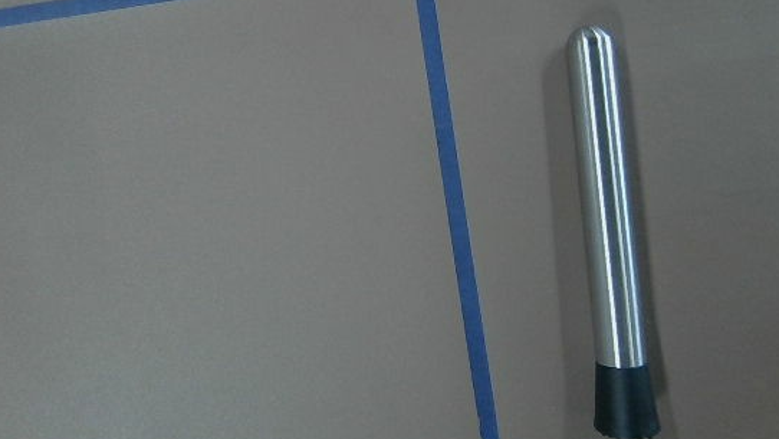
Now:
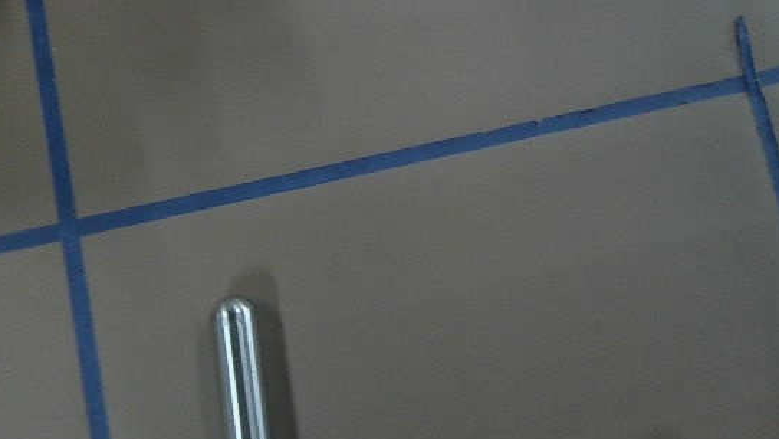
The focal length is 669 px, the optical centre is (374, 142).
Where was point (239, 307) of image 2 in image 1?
[600, 34]
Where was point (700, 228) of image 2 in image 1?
out of view
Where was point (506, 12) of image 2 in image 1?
out of view
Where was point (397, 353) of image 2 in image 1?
[743, 100]
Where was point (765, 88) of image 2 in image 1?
out of view
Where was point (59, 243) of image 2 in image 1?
out of view
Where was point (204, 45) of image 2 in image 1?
out of view
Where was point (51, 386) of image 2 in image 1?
[399, 105]
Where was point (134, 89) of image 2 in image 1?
out of view
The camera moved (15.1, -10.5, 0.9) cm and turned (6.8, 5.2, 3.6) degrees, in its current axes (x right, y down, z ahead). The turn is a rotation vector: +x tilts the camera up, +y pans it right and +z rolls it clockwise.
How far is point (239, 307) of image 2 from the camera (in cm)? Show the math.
Match in image 1: (600, 34)
Lens distortion: small
With the camera's turn undone = (600, 34) rotated by (-6.8, -5.2, -3.6) degrees = (527, 104)
Shift in x = 527 - 239 = 288 px
Pixels from centre = 527 - 374 = 153 px
Depth = (focal length * move right - pixels from centre * move ahead) / shift = (669 * 15.1 - 153 * 0.9) / 288 = (10101.9 - 137.7) / 288 = 9964.2 / 288 = 34.6 cm
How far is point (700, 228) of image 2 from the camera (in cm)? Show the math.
Match in image 1: out of view, so can't triangulate
Estimated depth ≈ 38.4 cm
